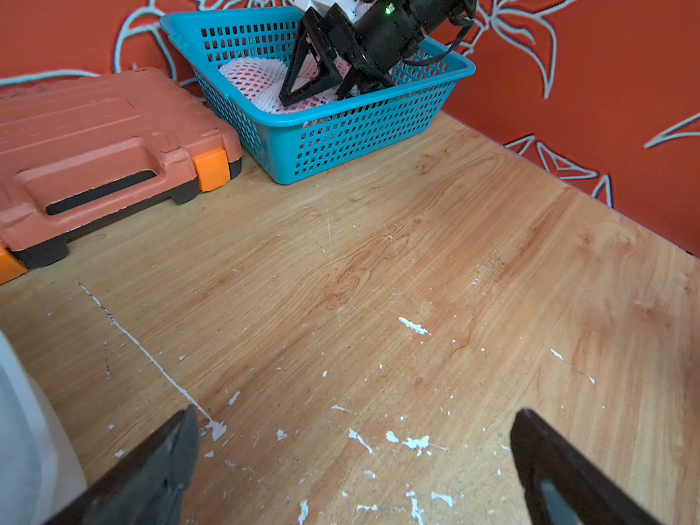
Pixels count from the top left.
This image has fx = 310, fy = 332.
Question: what is distance of the point at 579,156 to the camera
Answer: 524 mm

Question: How much further from the camera does the point at 673,284 appear to be than the point at 67,261?
Answer: 93 mm

Question: Along the viewing direction, how far away is the point at 327,402?
Answer: 244 mm

Question: distance camera the point at 69,427
Answer: 213 mm

Question: Tell me the distance from the viewpoint to the point at 450,304.
Answer: 313 mm

Question: Estimate the camera's range to the point at 683,31.
Answer: 377 mm

Question: What's the distance between the point at 450,304 and the point at 67,261?
Answer: 352 mm

Question: How far is it from the point at 683,31 over to the point at 579,156?
Answer: 184 mm

